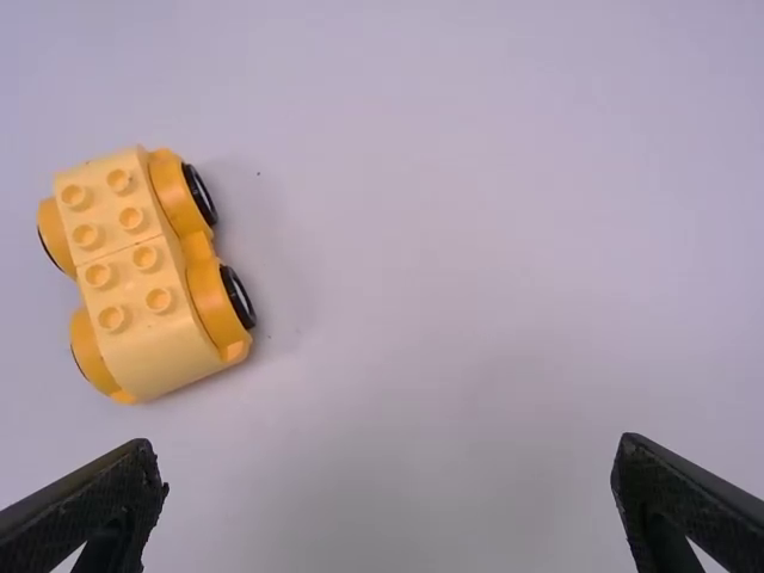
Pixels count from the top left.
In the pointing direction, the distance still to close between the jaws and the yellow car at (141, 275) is 73 mm.
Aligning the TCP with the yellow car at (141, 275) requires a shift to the left.
